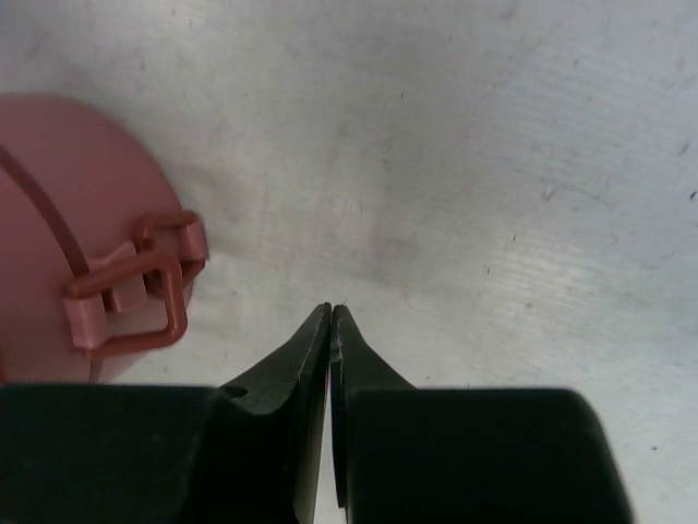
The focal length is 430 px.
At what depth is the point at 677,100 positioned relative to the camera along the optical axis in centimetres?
14.9

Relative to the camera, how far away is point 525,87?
0.517 ft

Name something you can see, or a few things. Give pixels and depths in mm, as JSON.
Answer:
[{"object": "red side clasp", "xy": [136, 286], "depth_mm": 151}]

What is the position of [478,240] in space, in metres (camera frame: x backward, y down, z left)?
(-0.181, -0.012, -0.055)

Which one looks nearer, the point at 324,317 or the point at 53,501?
the point at 53,501

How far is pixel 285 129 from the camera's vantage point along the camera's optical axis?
18.3cm

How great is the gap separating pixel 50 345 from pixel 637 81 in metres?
0.213

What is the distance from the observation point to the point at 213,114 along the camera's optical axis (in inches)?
7.38

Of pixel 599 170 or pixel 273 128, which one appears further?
pixel 273 128

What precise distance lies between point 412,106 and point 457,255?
6.5cm

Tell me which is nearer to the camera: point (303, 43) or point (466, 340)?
point (303, 43)

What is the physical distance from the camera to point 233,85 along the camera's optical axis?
0.594ft

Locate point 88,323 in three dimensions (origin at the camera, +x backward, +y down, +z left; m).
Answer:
(-0.132, 0.017, 0.081)

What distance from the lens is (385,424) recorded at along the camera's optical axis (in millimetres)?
31

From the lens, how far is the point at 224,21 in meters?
0.173

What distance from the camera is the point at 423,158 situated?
17.5 centimetres

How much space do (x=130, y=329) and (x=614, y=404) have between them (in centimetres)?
20.9

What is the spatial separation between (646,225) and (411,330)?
0.105 metres
